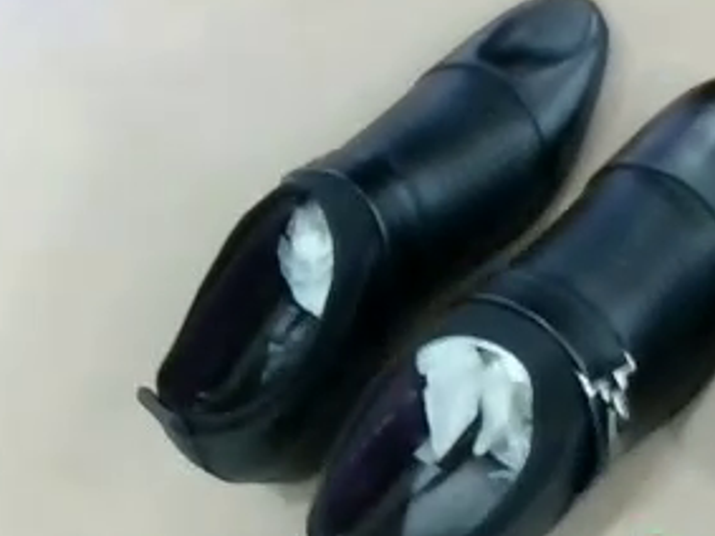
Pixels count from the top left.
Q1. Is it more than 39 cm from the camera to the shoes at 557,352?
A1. nope

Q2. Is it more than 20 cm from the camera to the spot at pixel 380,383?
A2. yep

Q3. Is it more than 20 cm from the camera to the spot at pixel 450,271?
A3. yep

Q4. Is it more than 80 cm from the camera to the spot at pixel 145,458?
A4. nope

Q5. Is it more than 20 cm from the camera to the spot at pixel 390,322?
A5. yep

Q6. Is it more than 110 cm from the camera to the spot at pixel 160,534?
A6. nope

